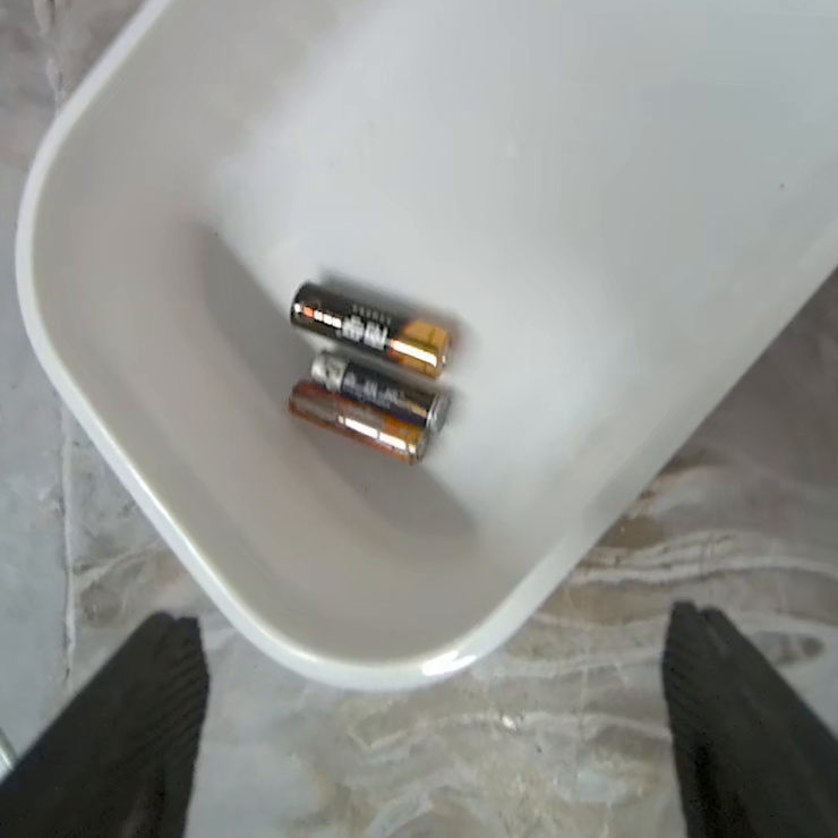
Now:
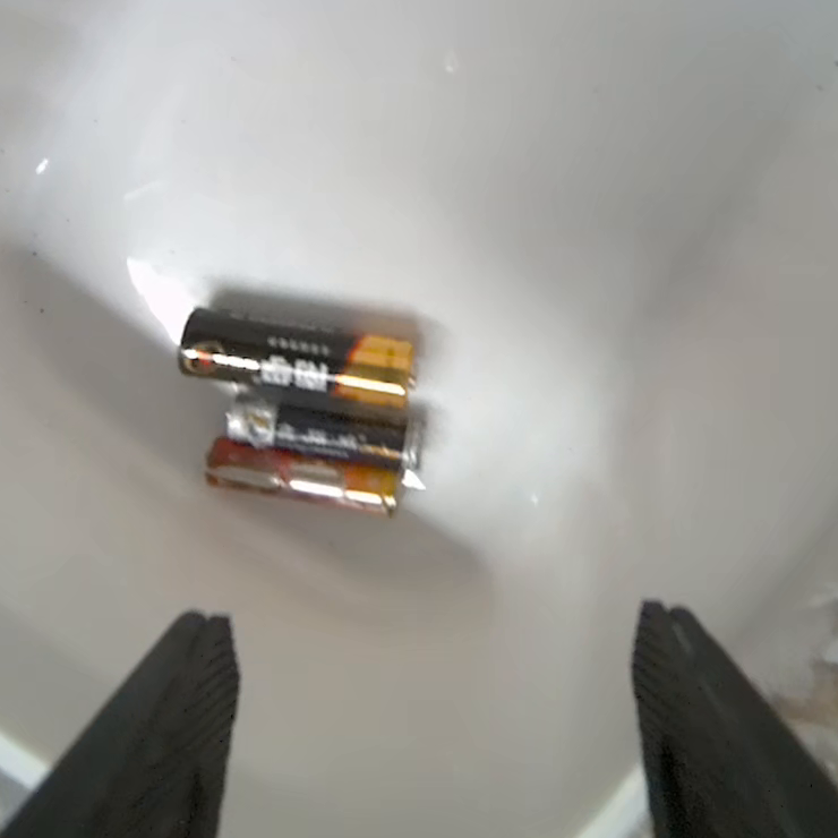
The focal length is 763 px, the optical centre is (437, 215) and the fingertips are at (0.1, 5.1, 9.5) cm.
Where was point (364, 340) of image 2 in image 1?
[415, 322]
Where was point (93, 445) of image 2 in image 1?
[220, 363]
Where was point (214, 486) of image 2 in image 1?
[293, 413]
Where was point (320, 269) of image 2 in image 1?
[400, 273]
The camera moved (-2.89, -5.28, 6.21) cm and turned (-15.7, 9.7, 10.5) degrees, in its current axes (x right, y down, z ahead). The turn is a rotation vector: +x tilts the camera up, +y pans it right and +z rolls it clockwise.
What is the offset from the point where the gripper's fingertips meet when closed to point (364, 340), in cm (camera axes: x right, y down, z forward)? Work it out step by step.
Match in image 1: (415, 322)
Lens distortion: small
Without the rotation = (415, 322) rotated by (15.7, -9.7, -10.5) degrees = (285, 127)
Parallax in y = 127 - 340 = -213 px
Pixels from centre = 127 - 215 = -88 px
Depth = (focal length * move down - pixels from centre * move ahead) / parallax = (763 * (-5.28) - (-88) * 6.21) / (-213) = (-4028.64 - (-546.48)) / (-213) = -3482.16 / (-213) = 16.3 cm
Right of the camera ≈ -1.6 cm
Down from the camera ≈ 2.5 cm
Offset = (right, down, depth) - fingertips = (-1.6, 2.5, 16.3) - (0.1, 5.1, 9.5) = (-1.7, -2.6, 6.8) cm
Would closing now pinch that exact spot? no
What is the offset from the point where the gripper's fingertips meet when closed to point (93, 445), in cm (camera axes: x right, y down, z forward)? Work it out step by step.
Match in image 1: (220, 363)
Lens distortion: small
Without the rotation = (220, 363) rotated by (15.7, -9.7, -10.5) degrees = (92, 206)
Parallax in y = 206 - 445 = -239 px
Pixels from centre = 206 - 215 = -9 px
Depth = (focal length * move down - pixels from centre * move ahead) / parallax = (763 * (-5.28) - (-9) * 6.21) / (-239) = (-4028.64 - (-55.89)) / (-239) = -3972.75 / (-239) = 16.6 cm
Right of the camera ≈ -7.5 cm
Down from the camera ≈ 4.7 cm
Offset = (right, down, depth) - fingertips = (-7.5, 4.7, 16.6) - (0.1, 5.1, 9.5) = (-7.6, -0.4, 7.1) cm
Would closing now pinch that exact spot? no
